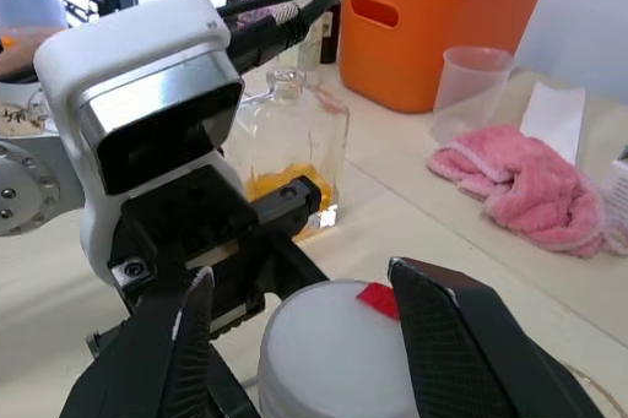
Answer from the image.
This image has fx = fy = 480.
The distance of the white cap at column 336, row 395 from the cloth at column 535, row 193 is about 39 cm.
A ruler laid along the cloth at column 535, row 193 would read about 17 cm.
